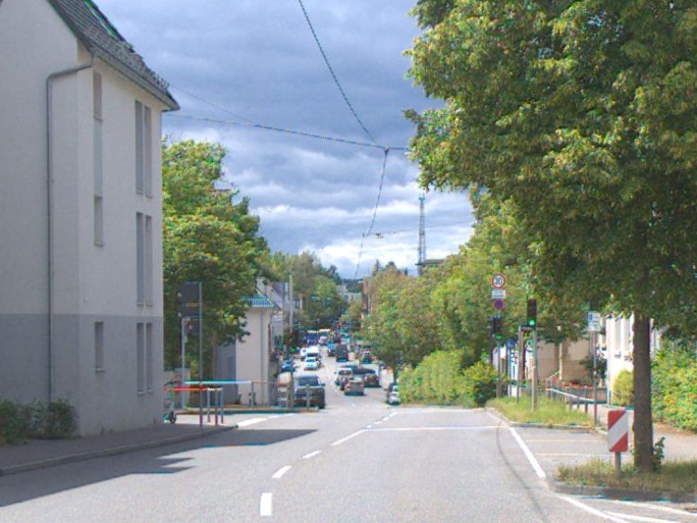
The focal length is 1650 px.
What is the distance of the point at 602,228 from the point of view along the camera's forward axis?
20359mm

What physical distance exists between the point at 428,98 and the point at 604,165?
248 cm

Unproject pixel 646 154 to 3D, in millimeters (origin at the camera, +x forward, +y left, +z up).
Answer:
(20046, -3646, 1249)

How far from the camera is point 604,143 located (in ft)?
65.6

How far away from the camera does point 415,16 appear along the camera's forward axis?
22602mm

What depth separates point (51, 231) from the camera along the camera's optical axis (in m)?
37.9

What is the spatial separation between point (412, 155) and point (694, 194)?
148 inches

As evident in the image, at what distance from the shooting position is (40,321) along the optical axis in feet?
124

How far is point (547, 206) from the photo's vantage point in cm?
2063

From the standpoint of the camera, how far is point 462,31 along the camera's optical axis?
20794 mm

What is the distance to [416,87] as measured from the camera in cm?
2099

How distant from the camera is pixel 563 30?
2019cm

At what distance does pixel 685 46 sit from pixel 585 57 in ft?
4.02

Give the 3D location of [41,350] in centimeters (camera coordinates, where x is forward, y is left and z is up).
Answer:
(3788, 699, -193)

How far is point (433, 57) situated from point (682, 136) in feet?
10.7

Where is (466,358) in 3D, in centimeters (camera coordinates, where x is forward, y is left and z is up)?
(7585, -546, -424)

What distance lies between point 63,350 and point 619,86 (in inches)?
810
